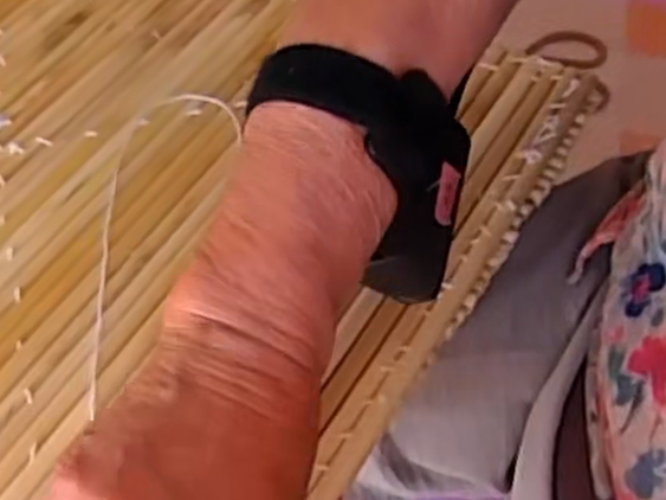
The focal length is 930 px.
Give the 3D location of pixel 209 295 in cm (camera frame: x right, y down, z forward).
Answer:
(-4.0, 1.4, 29.2)

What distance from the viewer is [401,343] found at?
1.250 ft

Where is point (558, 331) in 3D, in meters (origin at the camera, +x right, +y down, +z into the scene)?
(0.099, 0.036, 0.431)

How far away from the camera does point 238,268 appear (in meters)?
0.294

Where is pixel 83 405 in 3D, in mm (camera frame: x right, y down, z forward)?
(-100, 62, 364)

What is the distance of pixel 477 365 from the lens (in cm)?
42.4

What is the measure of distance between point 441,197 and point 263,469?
0.137 meters

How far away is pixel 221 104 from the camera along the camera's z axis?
0.464 meters

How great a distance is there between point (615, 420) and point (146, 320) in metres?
0.186

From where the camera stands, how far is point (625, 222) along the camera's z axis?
383 millimetres

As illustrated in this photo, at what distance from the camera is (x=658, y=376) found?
1.055 feet

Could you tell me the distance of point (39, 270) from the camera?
1.315ft

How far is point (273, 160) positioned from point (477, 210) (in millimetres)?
144

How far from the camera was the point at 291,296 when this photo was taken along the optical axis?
0.295 meters

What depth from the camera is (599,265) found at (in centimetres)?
42.5
